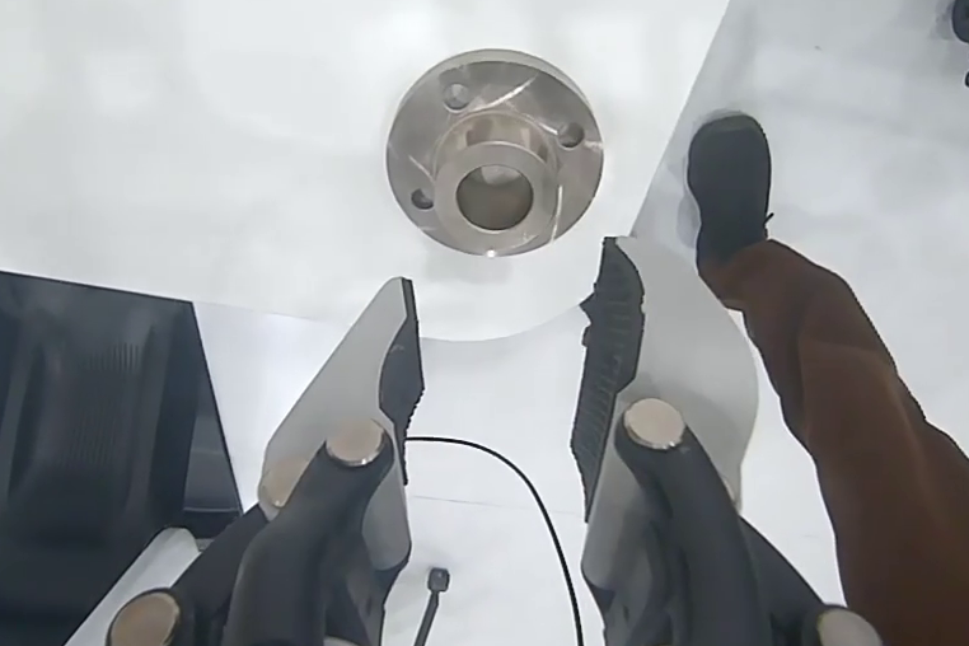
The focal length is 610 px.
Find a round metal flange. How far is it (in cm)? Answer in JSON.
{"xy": [491, 153], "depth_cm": 14.3}
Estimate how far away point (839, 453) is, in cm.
54.0
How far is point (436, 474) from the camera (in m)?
1.236
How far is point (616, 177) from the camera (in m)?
0.168
